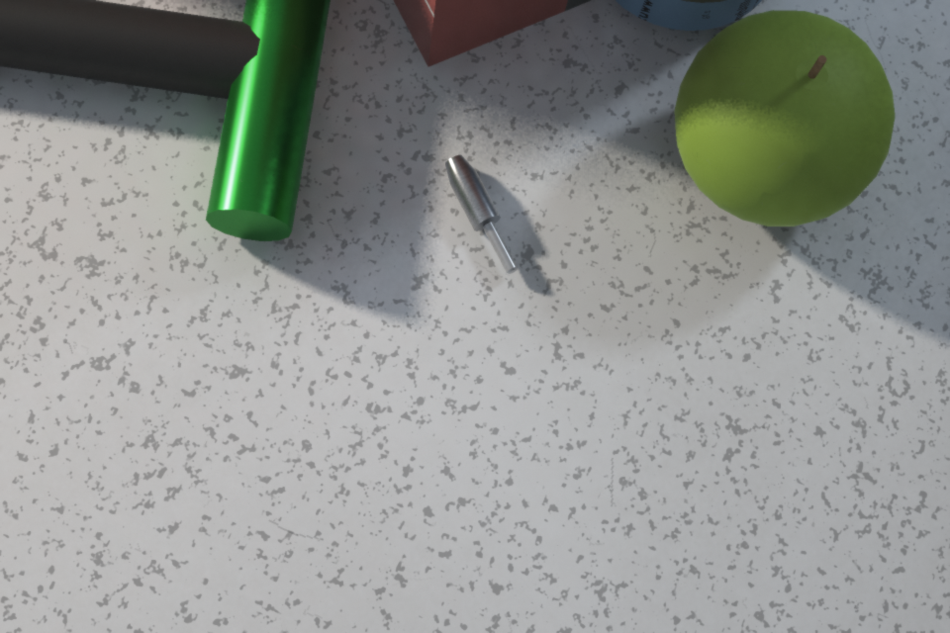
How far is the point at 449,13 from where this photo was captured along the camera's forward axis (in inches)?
18.55

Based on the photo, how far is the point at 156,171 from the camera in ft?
1.587

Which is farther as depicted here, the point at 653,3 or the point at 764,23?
the point at 653,3

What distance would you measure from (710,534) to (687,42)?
16.8cm

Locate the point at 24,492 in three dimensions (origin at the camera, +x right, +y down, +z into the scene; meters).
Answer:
(-0.135, 0.053, 0.451)

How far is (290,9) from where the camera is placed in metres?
0.475

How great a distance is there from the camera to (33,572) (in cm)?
44.4

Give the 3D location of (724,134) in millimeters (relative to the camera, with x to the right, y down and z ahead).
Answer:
(74, -54, 449)

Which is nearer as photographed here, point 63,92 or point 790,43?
point 790,43

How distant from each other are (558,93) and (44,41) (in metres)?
0.166

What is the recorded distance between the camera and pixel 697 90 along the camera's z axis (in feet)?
1.501

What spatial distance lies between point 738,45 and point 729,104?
0.064ft

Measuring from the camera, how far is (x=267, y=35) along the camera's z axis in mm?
472

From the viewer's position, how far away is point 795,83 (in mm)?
442

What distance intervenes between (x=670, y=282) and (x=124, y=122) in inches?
7.25

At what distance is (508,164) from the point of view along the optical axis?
0.494 metres

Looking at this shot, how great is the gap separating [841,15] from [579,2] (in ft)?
0.302

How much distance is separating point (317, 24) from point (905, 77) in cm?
20.1

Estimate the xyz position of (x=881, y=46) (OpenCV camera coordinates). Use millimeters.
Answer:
(140, -93, 518)

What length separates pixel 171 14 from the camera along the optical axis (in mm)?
476
